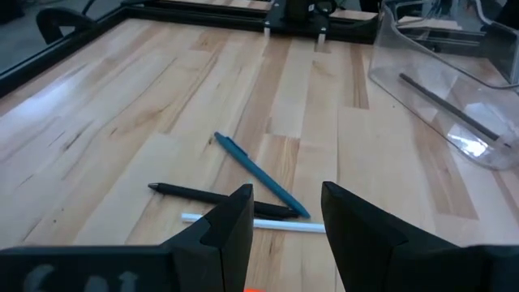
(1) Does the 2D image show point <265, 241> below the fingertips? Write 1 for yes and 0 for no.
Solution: 1
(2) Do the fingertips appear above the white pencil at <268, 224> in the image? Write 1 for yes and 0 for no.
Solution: 1
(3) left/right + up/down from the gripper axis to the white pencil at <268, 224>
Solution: left by 0.2 inches and down by 3.4 inches
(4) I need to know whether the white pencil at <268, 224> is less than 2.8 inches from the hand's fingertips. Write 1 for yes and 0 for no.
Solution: 0
